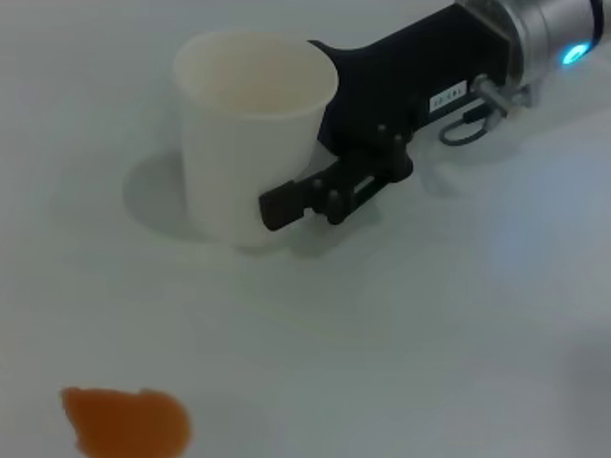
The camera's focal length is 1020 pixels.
Which is nearer to the camera, would you say: pixel column 417, row 5 or pixel column 502, row 312?
Answer:
pixel column 502, row 312
Where along the depth axis is pixel column 235, row 91, counting from the camera? (Unit: cm)
Answer:
46.9 centimeters
Distance of pixel column 502, row 312 relative to pixel column 272, row 296? (Unit: cm)
Answer:
10.4 centimeters
What's the camera depth reading for pixel column 272, row 296? (Unit: cm)
Answer:
45.8 centimeters
Less than 200 centimeters between the lens and pixel column 351, row 15?
Answer:
yes
Estimate the distance between the camera and pixel column 27, row 187. (Unit: cm)
Answer:
49.3 centimeters
I'd like the distance from the camera to pixel column 571, row 31. (Unit: cm)
Answer:
51.6 centimeters
Give me the direct distance from pixel column 27, row 187 to pixel column 417, row 5. (Unit: cm)
Answer:
31.0 centimeters
